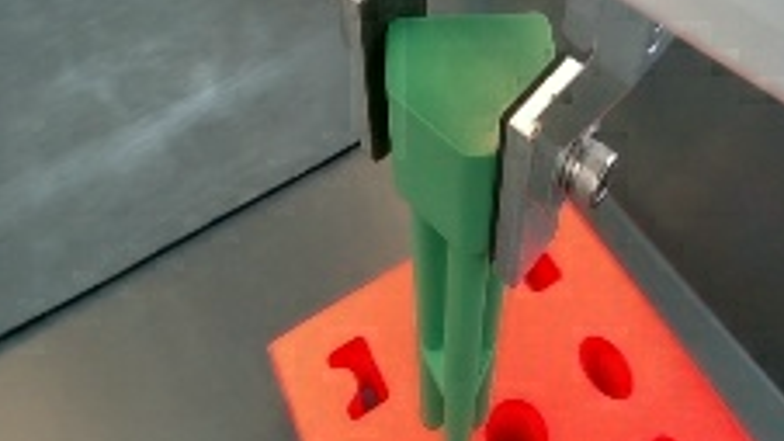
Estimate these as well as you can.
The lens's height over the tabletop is 340 millimetres.
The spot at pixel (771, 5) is 305 millimetres above the tabletop.
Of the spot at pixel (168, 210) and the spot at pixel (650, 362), the spot at pixel (168, 210) is lower.
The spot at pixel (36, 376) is 0 millimetres above the tabletop.
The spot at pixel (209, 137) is 38 millimetres above the tabletop.
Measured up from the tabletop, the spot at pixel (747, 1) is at 304 millimetres.
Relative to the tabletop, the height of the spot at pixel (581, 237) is 51 millimetres.
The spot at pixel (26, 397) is 0 millimetres above the tabletop.
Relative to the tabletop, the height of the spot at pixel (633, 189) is 17 millimetres.
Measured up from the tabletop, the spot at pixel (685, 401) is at 49 millimetres.
